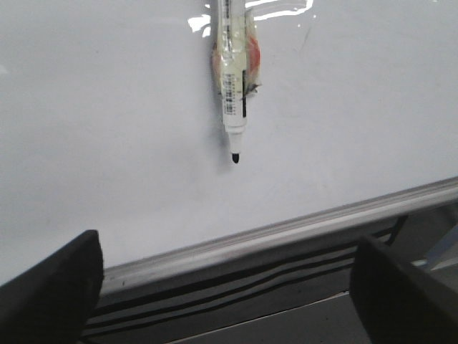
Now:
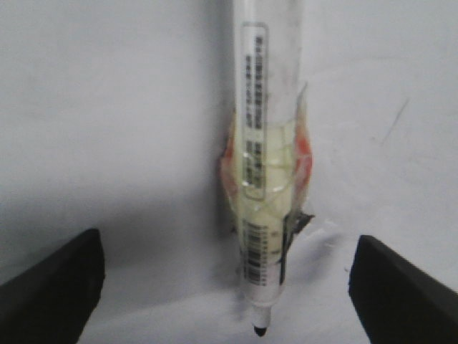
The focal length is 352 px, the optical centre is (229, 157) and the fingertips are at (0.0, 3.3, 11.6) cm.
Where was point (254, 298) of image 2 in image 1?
[229, 125]
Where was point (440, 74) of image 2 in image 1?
[327, 13]
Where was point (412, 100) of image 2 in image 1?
[313, 28]
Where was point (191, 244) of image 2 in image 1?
[196, 112]
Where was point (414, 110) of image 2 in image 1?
[315, 33]
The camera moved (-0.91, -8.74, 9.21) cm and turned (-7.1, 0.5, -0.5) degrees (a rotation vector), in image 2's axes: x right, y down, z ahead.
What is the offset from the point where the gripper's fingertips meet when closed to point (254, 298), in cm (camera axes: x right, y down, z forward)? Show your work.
Match in image 1: (229, 125)
Lens distortion: small
Without the rotation = (229, 125) rotated by (7.1, -0.5, 0.5) degrees = (226, 80)
Shift in y = 80 - 298 = -218 px
Pixels from centre = 80 - 157 = -77 px
Depth = (focal length * move down - pixels from centre * move ahead) / shift = (352 * (-8.74) - (-77) * 9.21) / (-218) = (-3076.48 - (-709.17)) / (-218) = -2367.31 / (-218) = 10.9 cm
Right of the camera = (x - centre x) * depth / focal length = (254 - 229) * 10.9 / 352 = 0.8 cm
Down from the camera = (y - centre y) * depth / focal length = (298 - 157) * 10.9 / 352 = 4.4 cm
Offset = (right, down, depth) - fingertips = (0.8, 4.4, 10.9) - (0.0, 3.3, 11.6) = (0.8, 1.1, -0.7) cm
Between the fingers? yes
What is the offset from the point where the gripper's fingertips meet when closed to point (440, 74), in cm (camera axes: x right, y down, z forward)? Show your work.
Match in image 1: (327, 13)
Lens distortion: small
Without the rotation = (327, 13) rotated by (7.1, -0.5, 0.5) degrees = (331, -40)
Shift in y = -40 - 74 = -114 px
Pixels from centre = -40 - 157 = -197 px
Depth = (focal length * move down - pixels from centre * move ahead) / shift = (352 * (-8.74) - (-197) * 9.21) / (-114) = (-3076.48 - (-1814.37)) / (-114) = -1262.11 / (-114) = 11.1 cm
Right of the camera = (x - centre x) * depth / focal length = (440 - 229) * 11.1 / 352 = 6.7 cm
Down from the camera = (y - centre y) * depth / focal length = (74 - 157) * 11.1 / 352 = -2.6 cm
Offset = (right, down, depth) - fingertips = (6.7, -2.6, 11.1) - (0.0, 3.3, 11.6) = (6.7, -5.9, -0.5) cm
Between the fingers? no
